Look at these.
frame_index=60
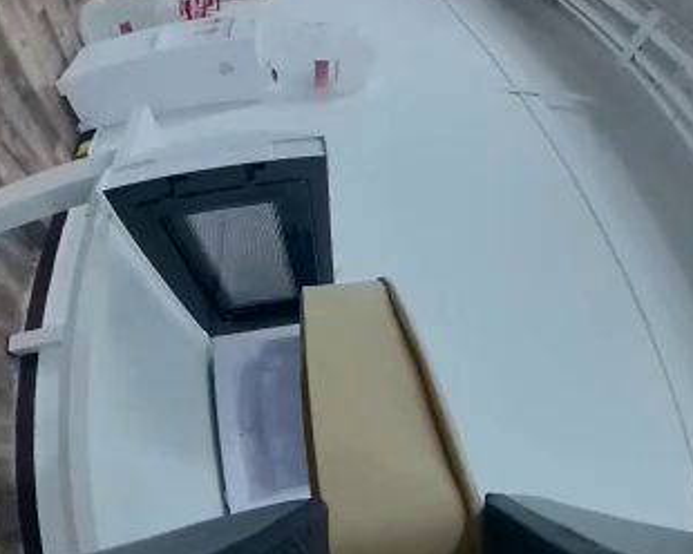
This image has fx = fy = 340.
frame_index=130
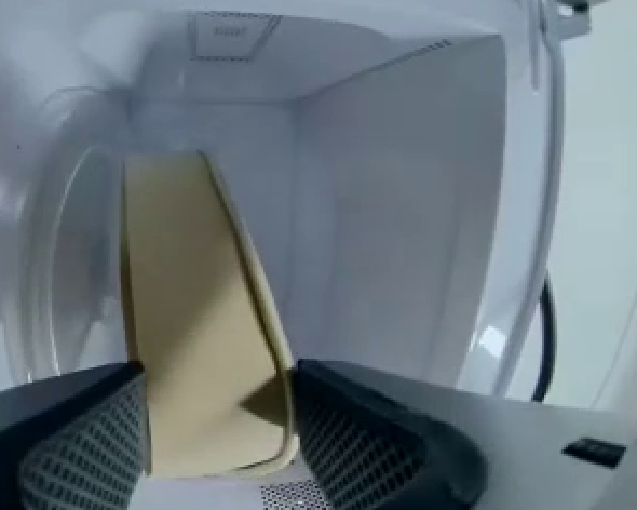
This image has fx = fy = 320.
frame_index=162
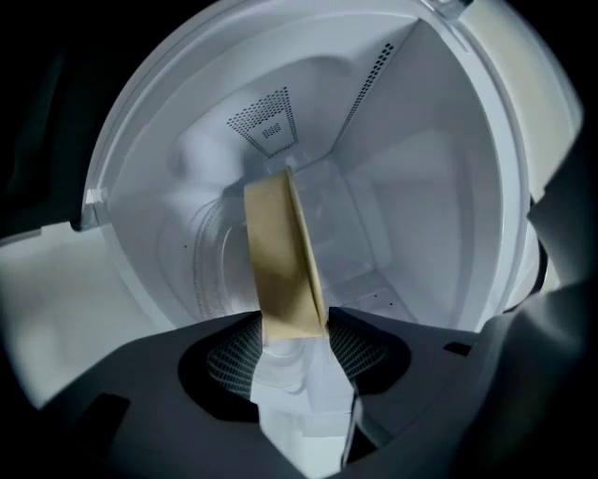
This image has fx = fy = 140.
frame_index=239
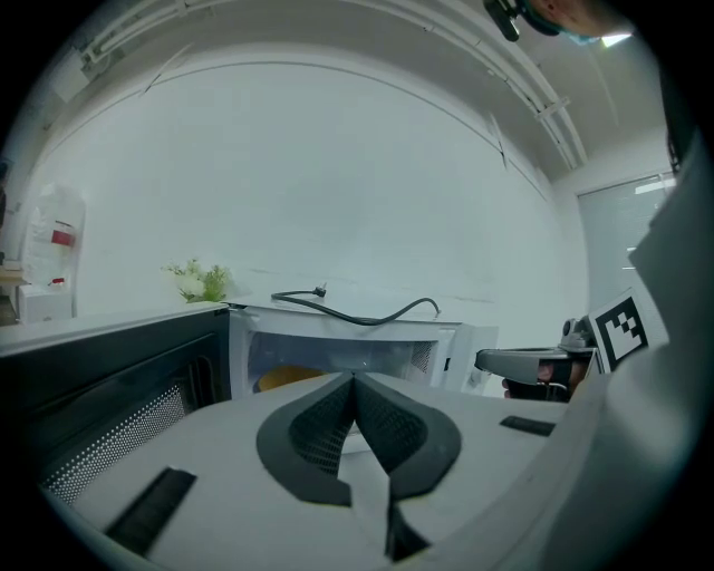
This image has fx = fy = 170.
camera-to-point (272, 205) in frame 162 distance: 0.116 metres
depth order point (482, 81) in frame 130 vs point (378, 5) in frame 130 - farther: point (482, 81) in frame 130
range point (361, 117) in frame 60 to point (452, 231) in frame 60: 0.709 metres
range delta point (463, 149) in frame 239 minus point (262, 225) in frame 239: 0.222 metres
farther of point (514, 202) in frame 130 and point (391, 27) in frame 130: point (514, 202) in frame 130
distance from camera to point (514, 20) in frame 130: 0.107 metres
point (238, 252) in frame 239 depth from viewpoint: 0.443 metres
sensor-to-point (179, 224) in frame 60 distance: 0.409 metres
